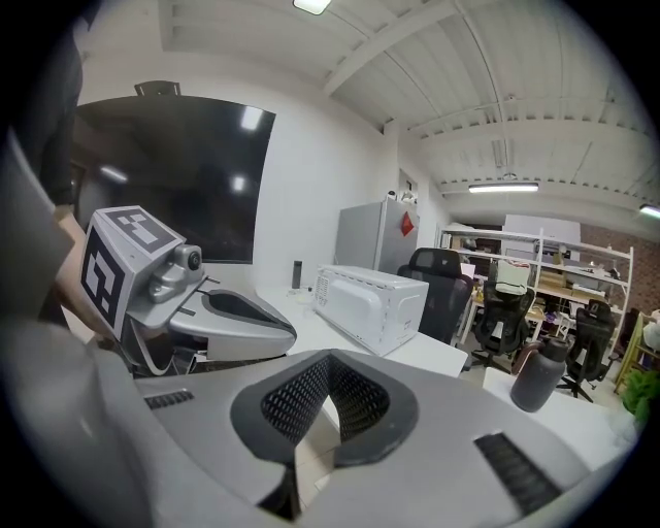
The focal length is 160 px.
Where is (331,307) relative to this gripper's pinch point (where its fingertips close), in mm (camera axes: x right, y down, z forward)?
(5, 132, 559)

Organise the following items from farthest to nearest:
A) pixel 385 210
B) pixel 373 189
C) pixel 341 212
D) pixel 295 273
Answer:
pixel 373 189 > pixel 341 212 > pixel 295 273 > pixel 385 210

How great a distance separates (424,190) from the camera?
194.4 cm

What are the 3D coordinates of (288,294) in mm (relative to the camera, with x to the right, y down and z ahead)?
(-301, 198, 1038)

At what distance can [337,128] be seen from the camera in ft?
4.173

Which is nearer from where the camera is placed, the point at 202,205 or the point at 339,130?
the point at 202,205

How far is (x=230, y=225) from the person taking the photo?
537 mm

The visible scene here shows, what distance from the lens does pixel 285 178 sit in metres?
1.099

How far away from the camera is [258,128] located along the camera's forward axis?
506 millimetres

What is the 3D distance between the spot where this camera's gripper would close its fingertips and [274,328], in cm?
5.0

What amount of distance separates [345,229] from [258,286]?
0.869m

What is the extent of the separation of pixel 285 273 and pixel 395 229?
916 millimetres

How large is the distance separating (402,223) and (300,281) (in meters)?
0.918

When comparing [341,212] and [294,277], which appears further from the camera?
[341,212]

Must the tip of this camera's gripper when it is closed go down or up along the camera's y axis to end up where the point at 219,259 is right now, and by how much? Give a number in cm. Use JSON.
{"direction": "up", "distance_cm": 7.8}

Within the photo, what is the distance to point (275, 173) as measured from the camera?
1.052m

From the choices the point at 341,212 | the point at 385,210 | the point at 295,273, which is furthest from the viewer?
the point at 341,212

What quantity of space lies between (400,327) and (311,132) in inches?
63.49

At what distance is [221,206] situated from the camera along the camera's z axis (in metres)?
0.503

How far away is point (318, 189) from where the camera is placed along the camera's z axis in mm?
1272

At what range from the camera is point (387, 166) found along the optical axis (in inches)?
63.00

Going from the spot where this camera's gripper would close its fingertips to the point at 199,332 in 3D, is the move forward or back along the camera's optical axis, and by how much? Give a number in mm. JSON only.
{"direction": "back", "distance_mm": 24}

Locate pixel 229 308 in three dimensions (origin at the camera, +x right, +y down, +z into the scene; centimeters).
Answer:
(-11.3, 4.8, 15.0)

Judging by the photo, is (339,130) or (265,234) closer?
(265,234)

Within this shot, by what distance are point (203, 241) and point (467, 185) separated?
4141mm

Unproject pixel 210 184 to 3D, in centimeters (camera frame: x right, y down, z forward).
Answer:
(-45.9, -31.0, 46.1)

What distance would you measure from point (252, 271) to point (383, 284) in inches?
37.47
